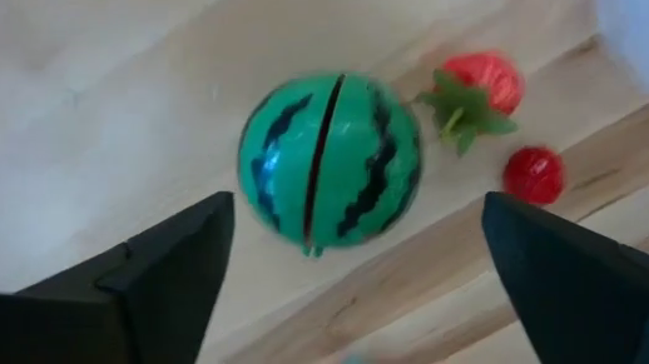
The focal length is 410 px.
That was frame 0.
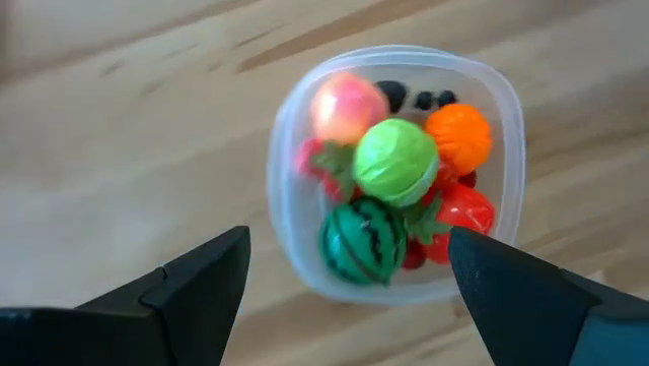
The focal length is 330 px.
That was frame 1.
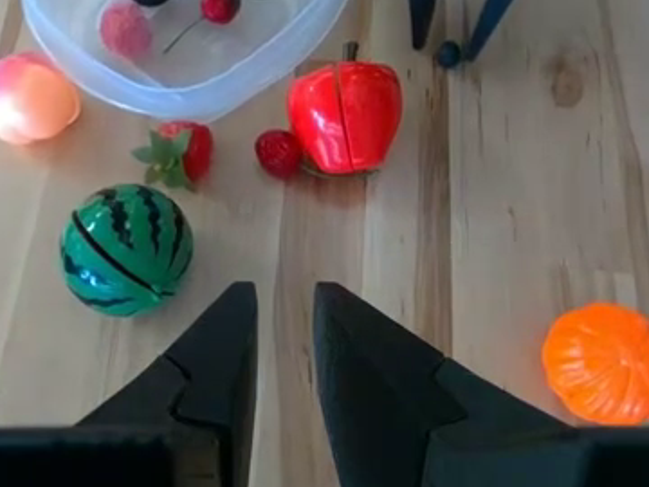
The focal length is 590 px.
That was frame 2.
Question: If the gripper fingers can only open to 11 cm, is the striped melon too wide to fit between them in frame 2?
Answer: no

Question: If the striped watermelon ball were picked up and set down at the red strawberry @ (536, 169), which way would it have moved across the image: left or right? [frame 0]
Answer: right

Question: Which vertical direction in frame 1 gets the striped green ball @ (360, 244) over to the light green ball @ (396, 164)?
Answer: up

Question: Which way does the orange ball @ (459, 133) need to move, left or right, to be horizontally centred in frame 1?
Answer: left

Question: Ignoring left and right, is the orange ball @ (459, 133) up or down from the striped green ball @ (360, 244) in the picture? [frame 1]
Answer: up

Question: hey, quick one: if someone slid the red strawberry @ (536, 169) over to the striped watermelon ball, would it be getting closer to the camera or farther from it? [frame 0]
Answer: closer

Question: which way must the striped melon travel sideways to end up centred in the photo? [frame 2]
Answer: right

